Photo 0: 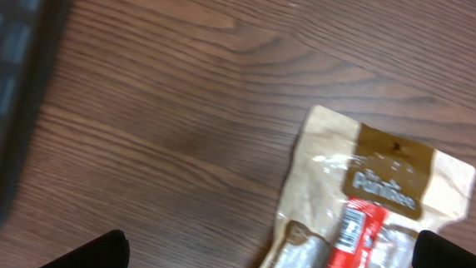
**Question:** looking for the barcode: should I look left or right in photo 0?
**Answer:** Right

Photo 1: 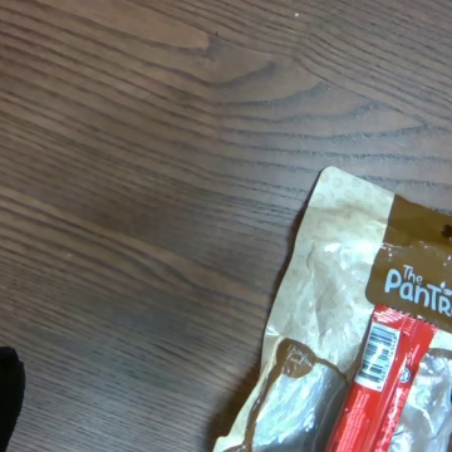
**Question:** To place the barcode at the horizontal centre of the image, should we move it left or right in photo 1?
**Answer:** Left

